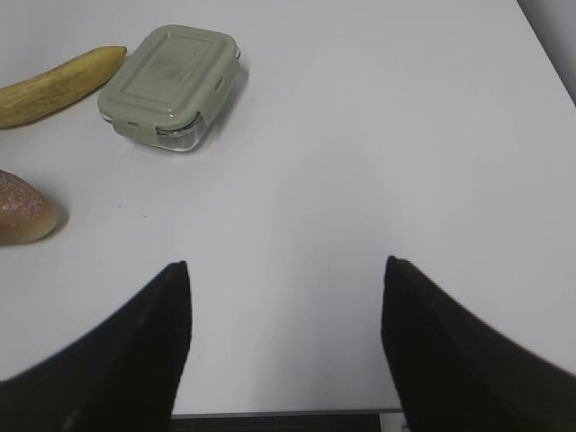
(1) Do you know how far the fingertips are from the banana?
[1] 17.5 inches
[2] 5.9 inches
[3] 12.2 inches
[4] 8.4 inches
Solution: [1] 17.5 inches
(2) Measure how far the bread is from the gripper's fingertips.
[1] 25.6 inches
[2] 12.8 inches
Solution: [2] 12.8 inches
